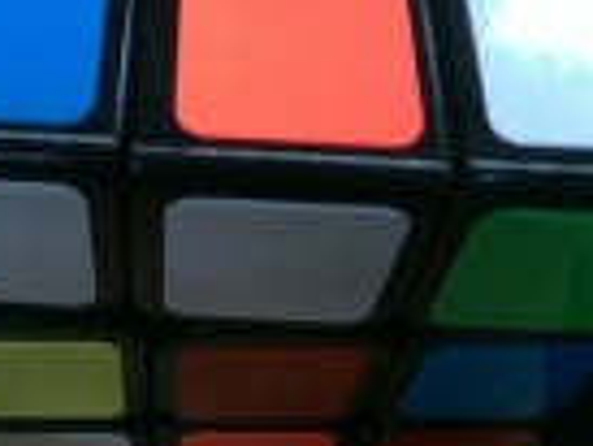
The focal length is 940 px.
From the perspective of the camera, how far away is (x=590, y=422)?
0.268ft

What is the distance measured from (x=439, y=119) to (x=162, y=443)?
0.131ft

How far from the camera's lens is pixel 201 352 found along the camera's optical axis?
68mm

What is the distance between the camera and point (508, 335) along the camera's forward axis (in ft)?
0.226

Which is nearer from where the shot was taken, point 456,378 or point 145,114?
point 145,114

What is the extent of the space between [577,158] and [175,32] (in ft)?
0.079

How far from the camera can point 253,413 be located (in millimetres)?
77

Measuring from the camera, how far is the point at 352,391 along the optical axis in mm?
74

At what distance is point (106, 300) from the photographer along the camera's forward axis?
63mm

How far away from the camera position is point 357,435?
0.081 metres

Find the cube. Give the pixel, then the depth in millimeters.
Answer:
[266,71], 56 millimeters

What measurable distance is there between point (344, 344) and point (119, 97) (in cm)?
2.6

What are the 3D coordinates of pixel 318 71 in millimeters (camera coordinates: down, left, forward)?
(-9, -1, 56)

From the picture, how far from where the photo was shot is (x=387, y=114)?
0.055 m

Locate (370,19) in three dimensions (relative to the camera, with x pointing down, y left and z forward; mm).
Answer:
(-12, -4, 58)

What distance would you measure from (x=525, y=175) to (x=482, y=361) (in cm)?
2.1
